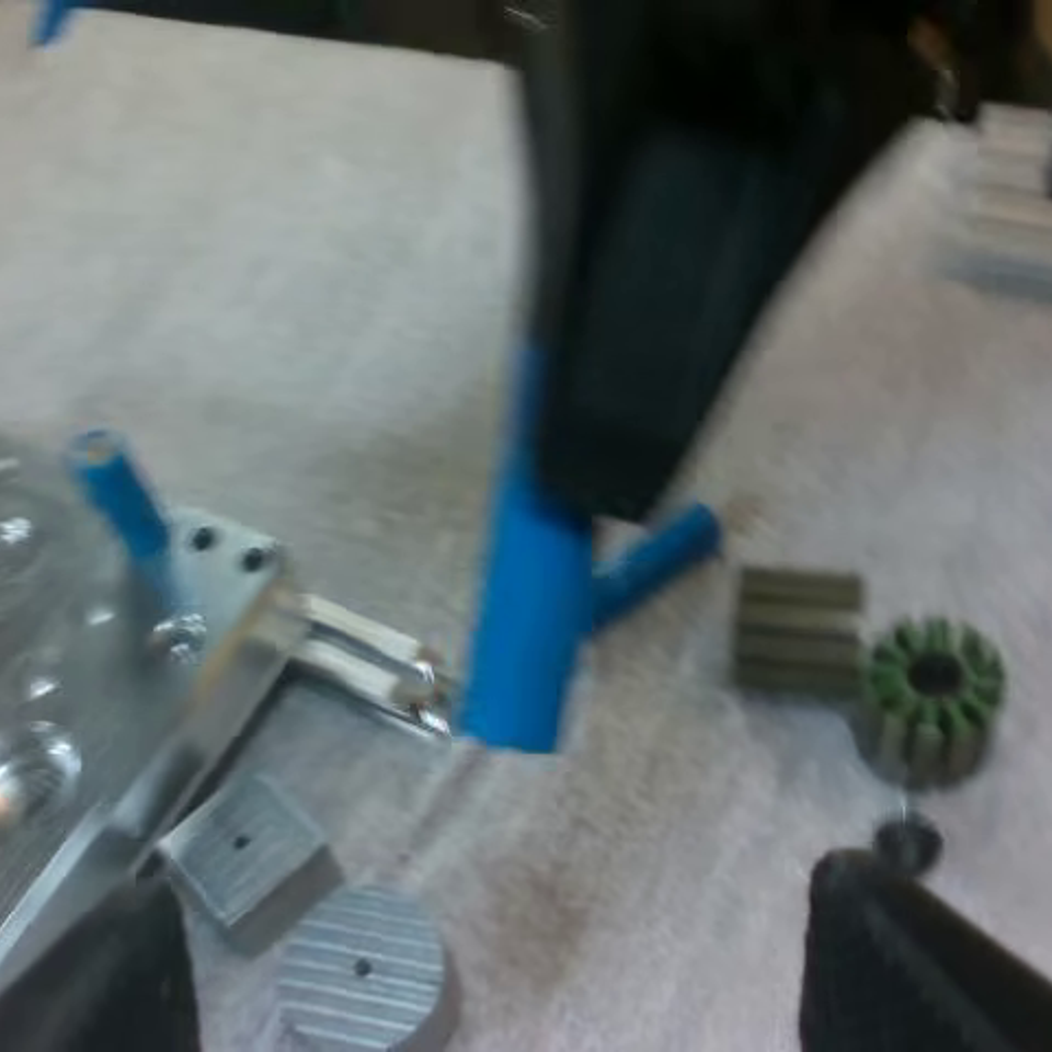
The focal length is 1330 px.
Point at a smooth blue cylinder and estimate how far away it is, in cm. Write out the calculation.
Pixel: (535, 603)
Edge pixels: (489, 543), (593, 560)
Size in the image = √((593 - 489)² + (560 - 543)²) = 105 px
Actual size ≈ 1.7 cm
Depth = focal length · actual size / size in the image = 1330 · 1.7 / 105 = 21.5 cm
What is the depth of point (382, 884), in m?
0.433
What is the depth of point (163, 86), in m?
0.719
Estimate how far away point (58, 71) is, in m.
0.746
